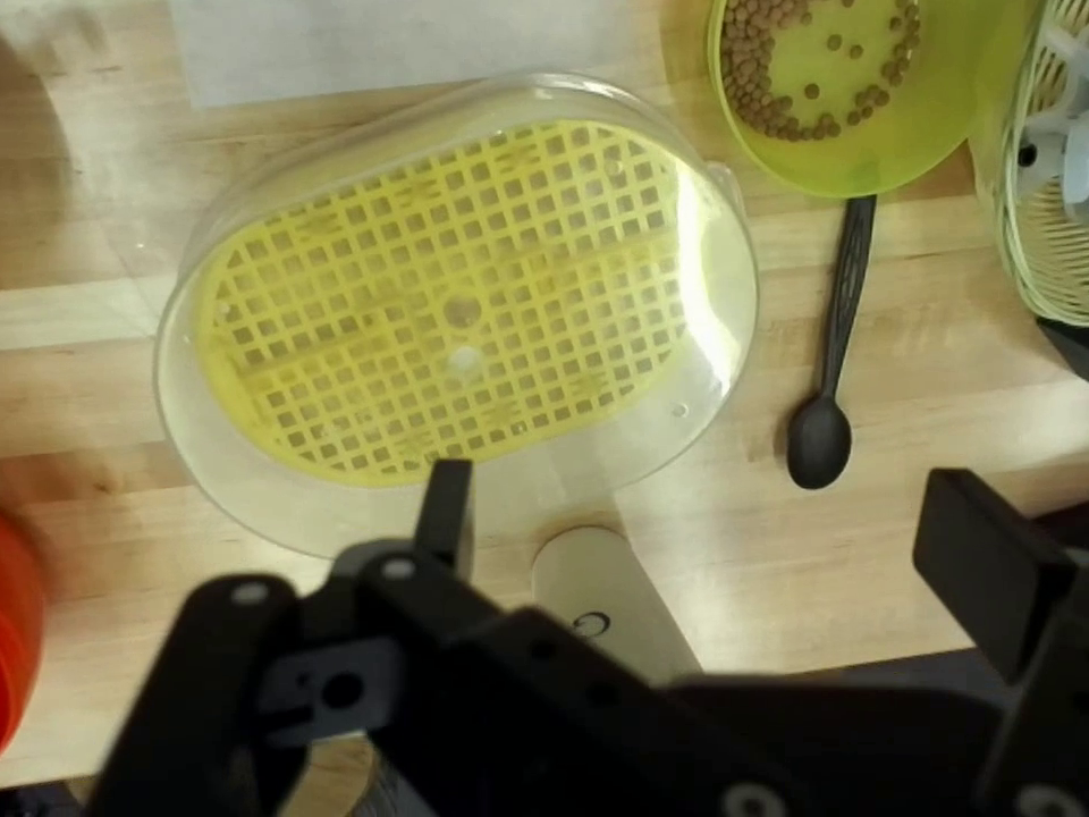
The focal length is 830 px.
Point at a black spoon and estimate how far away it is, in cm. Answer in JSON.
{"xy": [822, 443], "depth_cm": 42.4}
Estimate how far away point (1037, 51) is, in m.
0.309
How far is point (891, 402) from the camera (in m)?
0.436
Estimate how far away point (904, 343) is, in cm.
42.3
